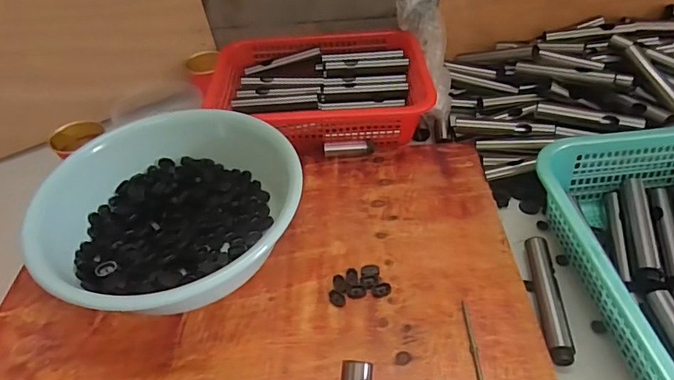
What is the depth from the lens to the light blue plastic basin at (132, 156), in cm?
55.4
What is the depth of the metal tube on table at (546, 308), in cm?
50.8
